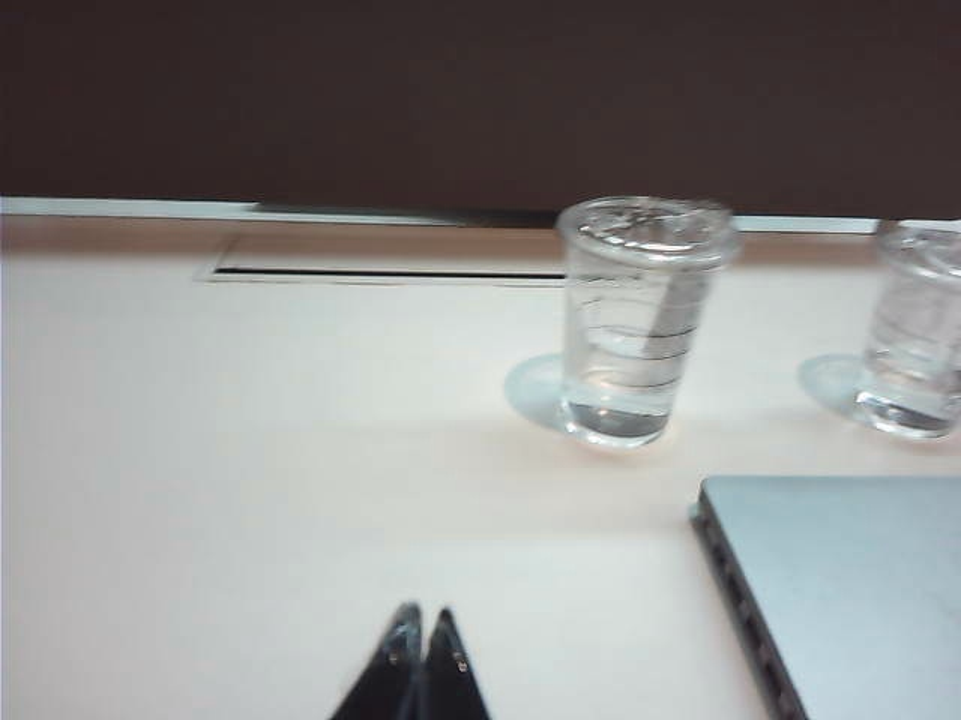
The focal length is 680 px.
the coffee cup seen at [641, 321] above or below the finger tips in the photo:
above
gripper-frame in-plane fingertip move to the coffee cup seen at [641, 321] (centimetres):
right 8.4, down 7.4
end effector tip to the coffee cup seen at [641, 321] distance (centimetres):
28.0
